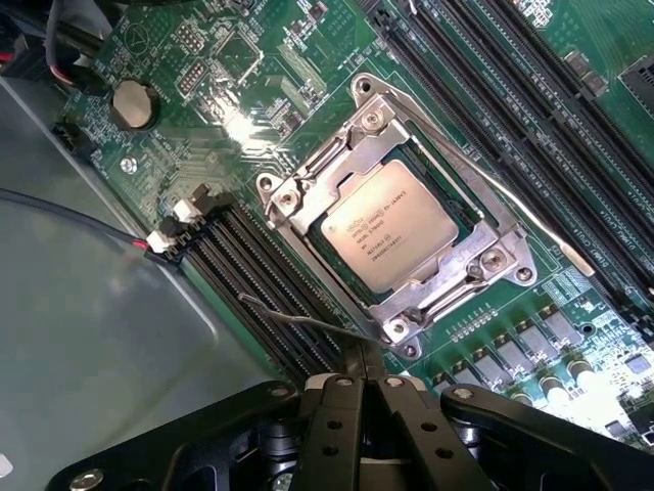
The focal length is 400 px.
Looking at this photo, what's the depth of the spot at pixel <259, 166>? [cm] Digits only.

17.4

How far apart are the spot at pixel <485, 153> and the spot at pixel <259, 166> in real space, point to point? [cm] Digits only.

9.2

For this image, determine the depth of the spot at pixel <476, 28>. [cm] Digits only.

13.8

